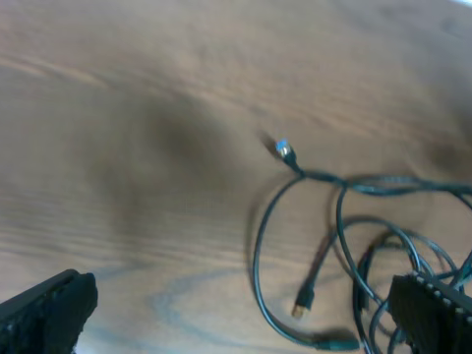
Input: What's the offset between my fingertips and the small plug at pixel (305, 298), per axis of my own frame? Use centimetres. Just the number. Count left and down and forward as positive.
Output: (-6.4, +19.0, +17.4)
